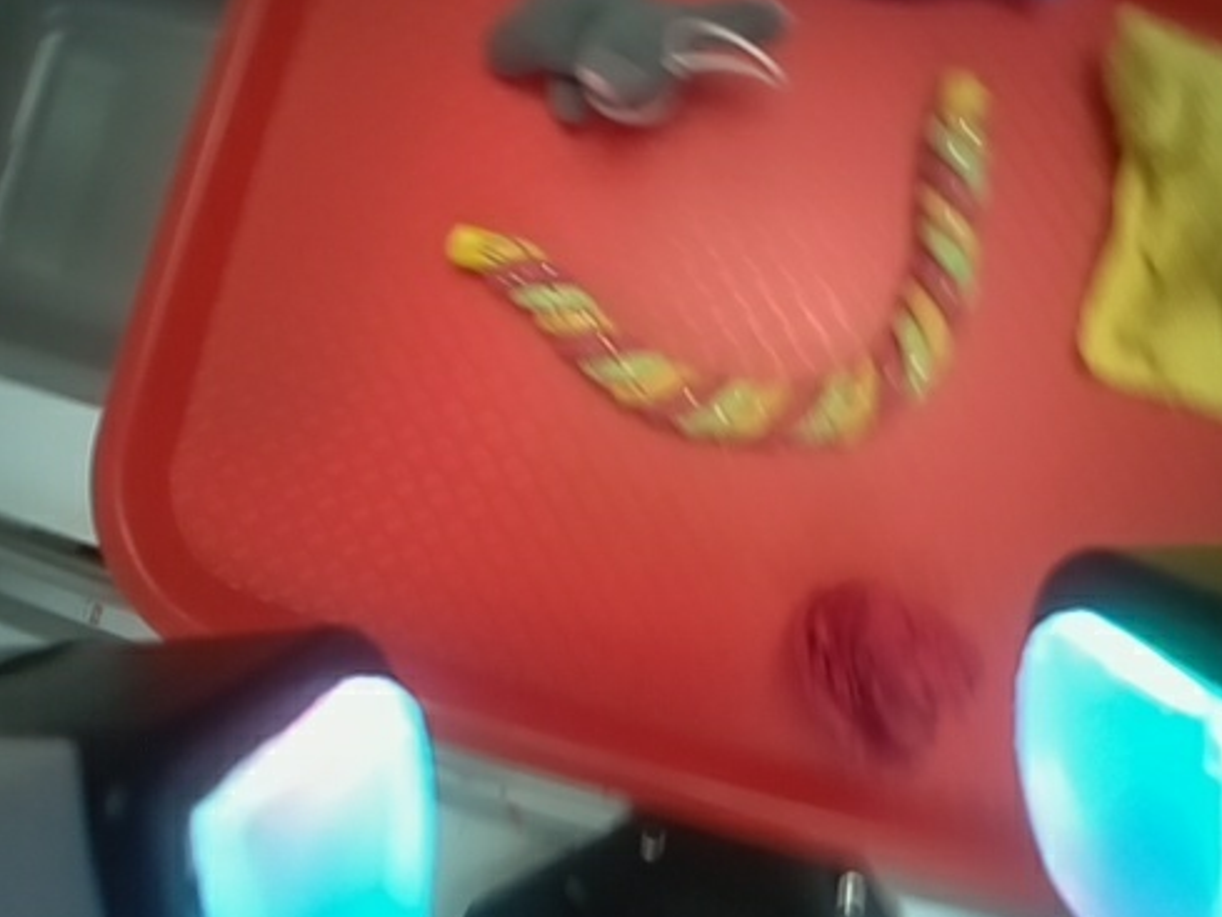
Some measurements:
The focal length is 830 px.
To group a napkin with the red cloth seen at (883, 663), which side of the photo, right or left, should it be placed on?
Right

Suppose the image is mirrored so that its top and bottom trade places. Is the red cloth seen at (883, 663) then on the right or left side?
Right

